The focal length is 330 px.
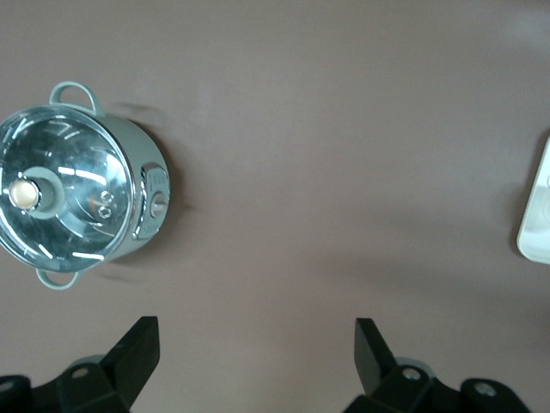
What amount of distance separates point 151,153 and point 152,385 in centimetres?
45.5

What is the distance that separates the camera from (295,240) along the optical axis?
587 millimetres

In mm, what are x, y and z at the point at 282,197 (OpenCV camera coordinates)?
(8, -22, 580)

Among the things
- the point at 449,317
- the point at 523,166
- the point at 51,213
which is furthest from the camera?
the point at 449,317

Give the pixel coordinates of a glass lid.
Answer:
(69, 199)

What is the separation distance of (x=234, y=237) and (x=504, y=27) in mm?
550

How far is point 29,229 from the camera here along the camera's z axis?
499 millimetres

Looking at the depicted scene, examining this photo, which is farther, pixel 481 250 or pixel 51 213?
pixel 481 250

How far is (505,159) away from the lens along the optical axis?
53.6 centimetres

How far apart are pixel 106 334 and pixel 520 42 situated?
882 mm

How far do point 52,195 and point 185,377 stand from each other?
0.41 m

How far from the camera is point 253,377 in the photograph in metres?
0.63

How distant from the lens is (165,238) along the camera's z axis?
610 millimetres

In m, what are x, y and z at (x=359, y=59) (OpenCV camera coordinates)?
(0.133, -0.245, 0.540)

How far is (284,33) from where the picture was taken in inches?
21.51

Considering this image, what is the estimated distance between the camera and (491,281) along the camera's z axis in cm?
56.2

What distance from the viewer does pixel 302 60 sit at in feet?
1.80

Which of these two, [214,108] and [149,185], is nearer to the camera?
[149,185]
